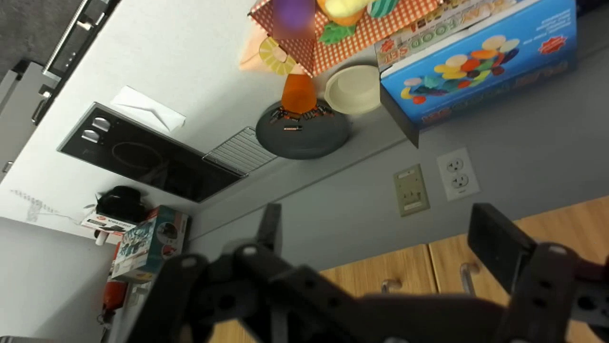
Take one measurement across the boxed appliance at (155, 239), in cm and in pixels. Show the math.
True size: about 36.5 cm
Edge pixels: (114, 278), (184, 213)
Size in the image = sqrt((184 - 114)^2 + (278 - 213)^2) = 96 px
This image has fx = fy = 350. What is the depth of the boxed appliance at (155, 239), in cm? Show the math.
Distance from the camera = focal length * true size / size in the image = 350 * 36.5 / 96 = 133.1 cm
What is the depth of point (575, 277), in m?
0.099
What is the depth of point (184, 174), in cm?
118.9
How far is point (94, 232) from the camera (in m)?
1.507
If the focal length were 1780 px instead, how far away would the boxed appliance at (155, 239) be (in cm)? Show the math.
Distance from the camera = focal length * true size / size in the image = 1780 * 36.5 / 96 = 676.8 cm
